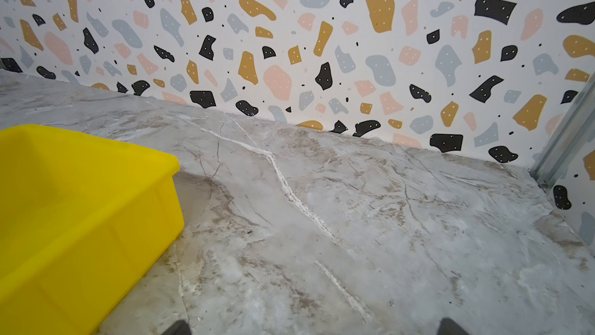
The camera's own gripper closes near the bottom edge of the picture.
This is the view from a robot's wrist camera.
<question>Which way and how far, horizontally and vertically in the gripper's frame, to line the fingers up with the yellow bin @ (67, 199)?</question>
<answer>left: 259 mm, down: 43 mm</answer>
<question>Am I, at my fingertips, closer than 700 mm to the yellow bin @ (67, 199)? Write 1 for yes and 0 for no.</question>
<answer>1</answer>
